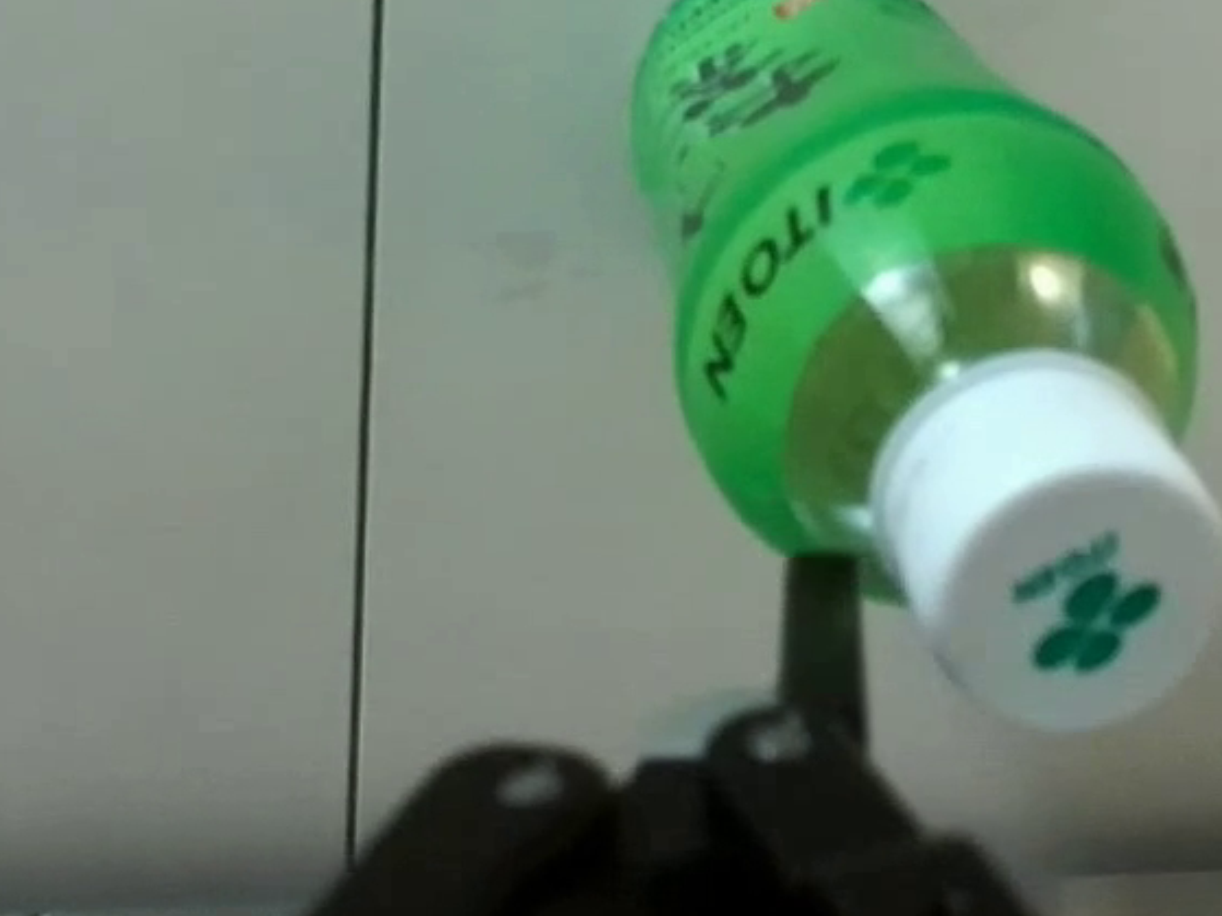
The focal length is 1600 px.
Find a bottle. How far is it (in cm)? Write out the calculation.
Location: (932, 280)
Edge pixels: (768, 543), (1090, 135)
Size in the image = √((1090 − 768)² + (543 − 135)²) = 520 px
True size ≈ 6.4 cm
Depth = focal length × true size ÷ size in the image = 1600 × 6.4 ÷ 520 = 19.7 cm
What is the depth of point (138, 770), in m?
0.387
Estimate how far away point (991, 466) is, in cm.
15.6
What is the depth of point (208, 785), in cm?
39.1
